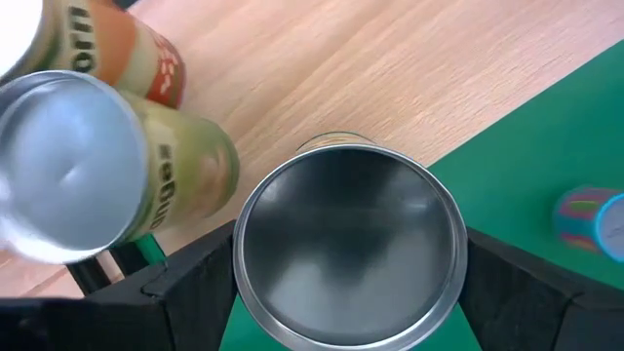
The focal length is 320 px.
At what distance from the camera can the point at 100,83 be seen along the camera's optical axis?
0.344 ft

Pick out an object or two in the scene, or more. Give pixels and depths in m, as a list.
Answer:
- can [350,245]: 0.095 m

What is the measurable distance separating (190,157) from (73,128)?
0.137 feet

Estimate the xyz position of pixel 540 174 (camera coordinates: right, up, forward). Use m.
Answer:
(0.233, 0.005, 0.323)

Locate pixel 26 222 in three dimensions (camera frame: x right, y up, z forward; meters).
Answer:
(-0.101, -0.016, 0.110)

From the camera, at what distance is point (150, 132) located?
0.369 feet

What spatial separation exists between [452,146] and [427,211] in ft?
0.392

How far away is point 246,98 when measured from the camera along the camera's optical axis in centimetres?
20.3

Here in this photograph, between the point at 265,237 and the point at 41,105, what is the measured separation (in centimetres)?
9.2

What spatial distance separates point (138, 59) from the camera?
0.154 meters

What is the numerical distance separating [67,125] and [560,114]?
0.400m

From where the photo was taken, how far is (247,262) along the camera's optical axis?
9.4cm

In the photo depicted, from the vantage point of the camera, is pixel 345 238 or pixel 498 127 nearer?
pixel 345 238

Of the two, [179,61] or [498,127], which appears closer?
[179,61]

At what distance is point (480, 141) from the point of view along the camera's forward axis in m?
0.328

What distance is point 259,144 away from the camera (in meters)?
0.203

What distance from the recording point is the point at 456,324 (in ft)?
1.099

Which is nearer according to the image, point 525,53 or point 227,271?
point 227,271
